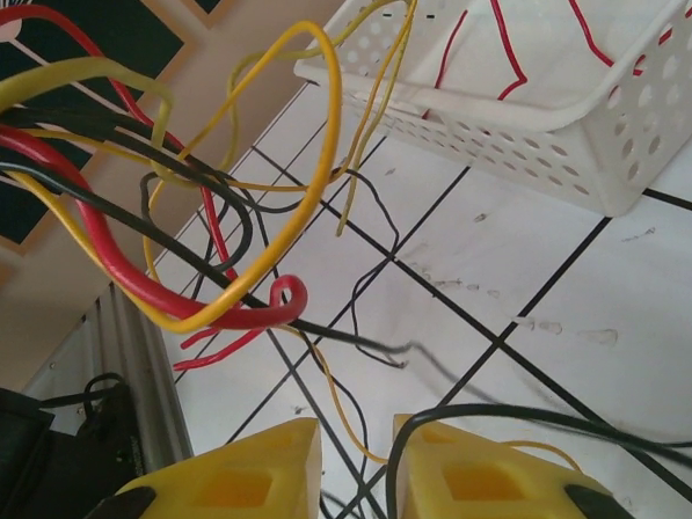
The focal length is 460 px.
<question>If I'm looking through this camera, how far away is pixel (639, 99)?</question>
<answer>0.18 meters.</answer>
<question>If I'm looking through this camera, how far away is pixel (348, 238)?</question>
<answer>0.34 meters.</answer>
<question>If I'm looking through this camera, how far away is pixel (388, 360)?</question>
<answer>0.26 meters.</answer>
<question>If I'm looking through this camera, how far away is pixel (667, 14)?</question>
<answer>0.16 meters.</answer>
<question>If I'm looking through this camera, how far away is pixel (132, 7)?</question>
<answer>0.50 meters.</answer>
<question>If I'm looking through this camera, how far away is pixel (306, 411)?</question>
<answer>0.28 meters.</answer>
